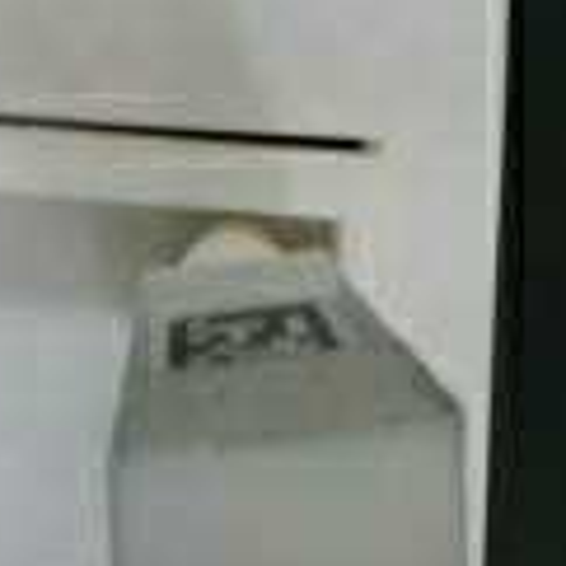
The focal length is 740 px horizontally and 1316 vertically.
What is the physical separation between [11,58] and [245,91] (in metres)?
0.04

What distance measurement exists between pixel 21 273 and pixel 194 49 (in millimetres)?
55

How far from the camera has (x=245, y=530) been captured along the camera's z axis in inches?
2.58

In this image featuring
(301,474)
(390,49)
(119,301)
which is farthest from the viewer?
(119,301)

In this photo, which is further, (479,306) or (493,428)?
(493,428)

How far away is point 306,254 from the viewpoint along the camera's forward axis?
5.45 inches

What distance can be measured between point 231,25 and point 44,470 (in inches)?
2.87

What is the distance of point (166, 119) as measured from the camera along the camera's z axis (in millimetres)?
133

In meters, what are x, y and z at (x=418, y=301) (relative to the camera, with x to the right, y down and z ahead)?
(0.025, 0.002, 0.136)

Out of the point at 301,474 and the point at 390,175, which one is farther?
the point at 390,175

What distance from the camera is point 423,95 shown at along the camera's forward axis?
5.27 inches

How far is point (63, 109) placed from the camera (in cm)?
13.3

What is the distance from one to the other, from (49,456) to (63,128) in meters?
0.05

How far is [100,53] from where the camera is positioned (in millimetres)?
132

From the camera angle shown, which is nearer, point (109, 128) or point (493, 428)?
point (109, 128)

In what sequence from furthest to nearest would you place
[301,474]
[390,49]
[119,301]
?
1. [119,301]
2. [390,49]
3. [301,474]

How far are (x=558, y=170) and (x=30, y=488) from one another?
12.2 centimetres

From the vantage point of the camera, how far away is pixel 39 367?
16.1 centimetres

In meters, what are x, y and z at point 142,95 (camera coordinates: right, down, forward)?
(-0.025, -0.019, 0.133)

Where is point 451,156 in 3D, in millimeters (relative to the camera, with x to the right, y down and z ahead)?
(30, -13, 135)

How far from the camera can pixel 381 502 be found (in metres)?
0.07

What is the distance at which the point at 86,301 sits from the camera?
161 mm

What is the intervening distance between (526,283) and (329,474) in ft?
0.36
